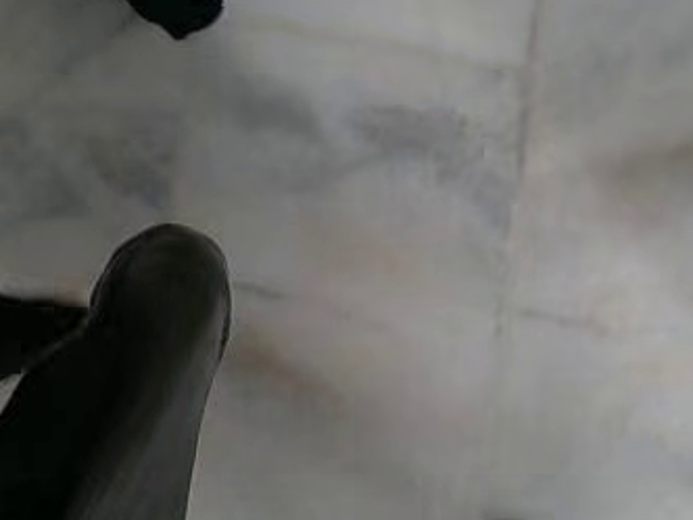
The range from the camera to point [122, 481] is 0.066 meters.
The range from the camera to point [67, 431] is 0.065 meters.
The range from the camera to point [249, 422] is 0.638 meters.
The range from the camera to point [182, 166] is 0.675 meters.
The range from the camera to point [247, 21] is 0.680 meters.
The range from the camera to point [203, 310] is 0.090 meters.
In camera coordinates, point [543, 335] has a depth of 0.604 meters.
